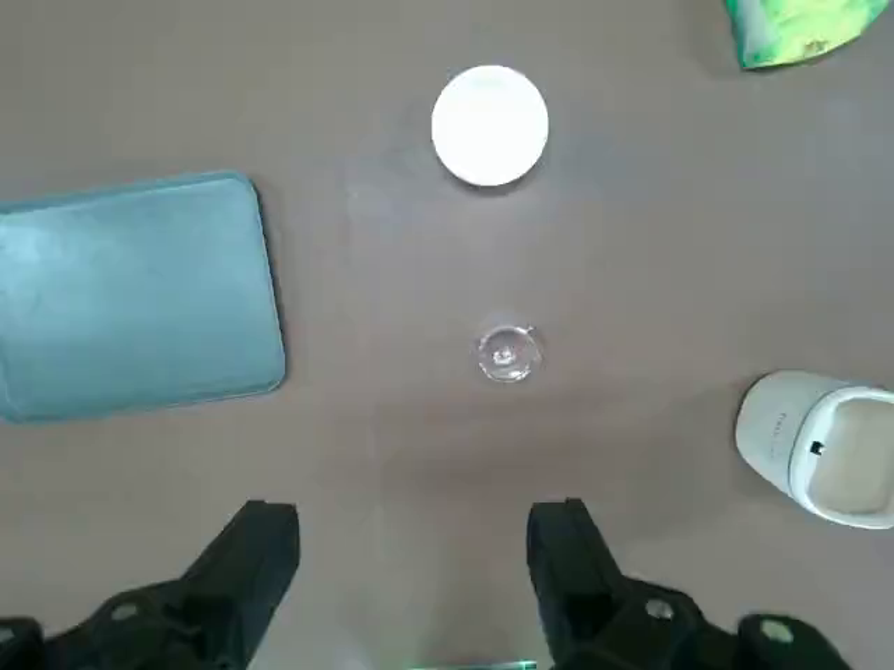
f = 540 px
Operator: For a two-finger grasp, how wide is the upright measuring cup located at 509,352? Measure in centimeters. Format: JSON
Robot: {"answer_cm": 7.2}
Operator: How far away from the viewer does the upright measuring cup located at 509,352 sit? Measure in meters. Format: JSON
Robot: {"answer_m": 0.624}
